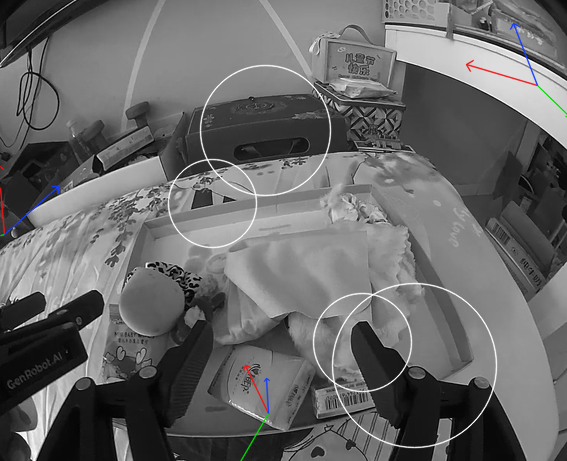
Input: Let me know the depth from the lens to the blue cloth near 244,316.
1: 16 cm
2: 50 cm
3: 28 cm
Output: 1
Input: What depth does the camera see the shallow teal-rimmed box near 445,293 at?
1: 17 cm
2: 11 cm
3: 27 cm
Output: 1
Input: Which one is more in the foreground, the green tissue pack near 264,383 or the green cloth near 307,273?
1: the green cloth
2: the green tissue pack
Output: 2
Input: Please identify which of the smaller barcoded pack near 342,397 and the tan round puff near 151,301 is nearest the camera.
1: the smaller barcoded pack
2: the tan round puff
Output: 1
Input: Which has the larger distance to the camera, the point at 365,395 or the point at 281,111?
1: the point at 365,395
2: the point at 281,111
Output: 2
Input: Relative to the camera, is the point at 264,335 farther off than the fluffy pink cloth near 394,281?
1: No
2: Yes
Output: 2
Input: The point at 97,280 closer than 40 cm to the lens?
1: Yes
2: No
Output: 1
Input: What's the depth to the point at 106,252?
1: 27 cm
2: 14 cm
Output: 1
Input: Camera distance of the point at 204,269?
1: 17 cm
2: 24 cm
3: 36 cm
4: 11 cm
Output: 2
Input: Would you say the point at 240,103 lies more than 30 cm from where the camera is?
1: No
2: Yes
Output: 2
